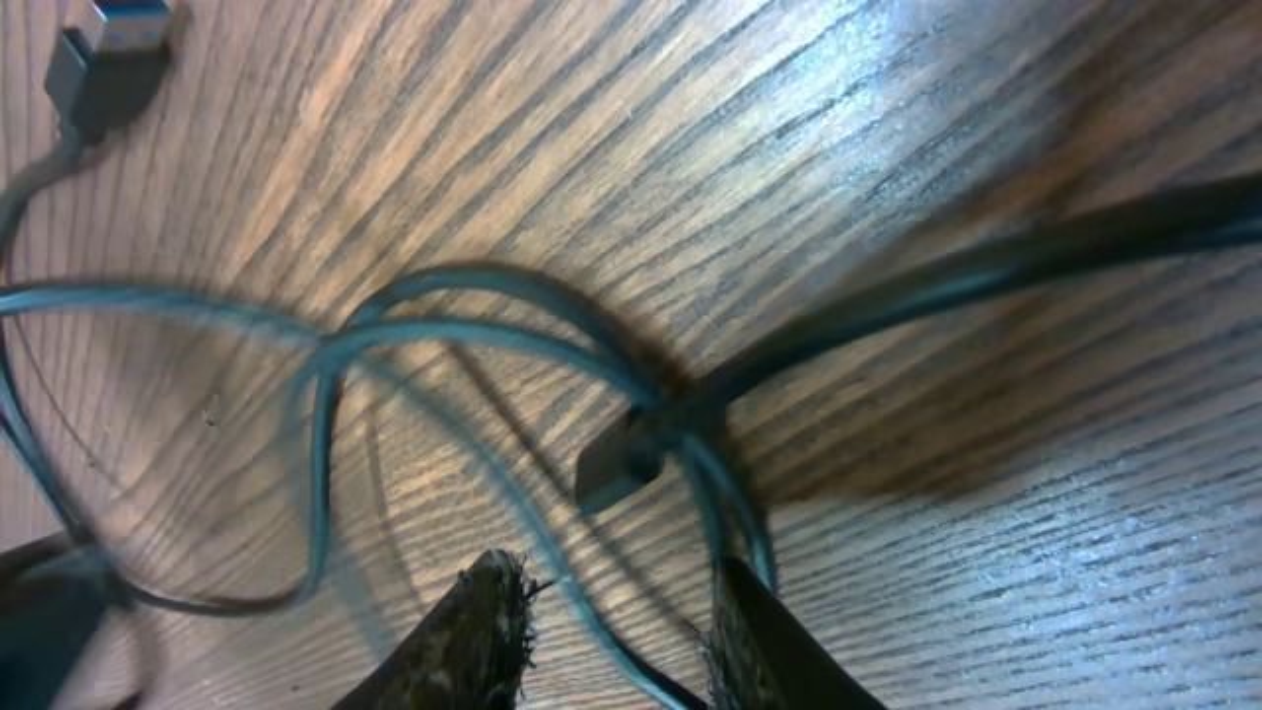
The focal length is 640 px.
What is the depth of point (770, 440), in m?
0.099
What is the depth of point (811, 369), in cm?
9.1
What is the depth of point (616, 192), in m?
0.095
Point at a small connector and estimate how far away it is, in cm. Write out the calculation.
Location: (111, 52)
Edge pixels: (48, 72), (164, 72)
Apparent size = 164 - 48 = 116 px
True size ≈ 2.3 cm
Distance = focal length * true size / apparent size = 640 * 2.3 / 116 = 12.7 cm
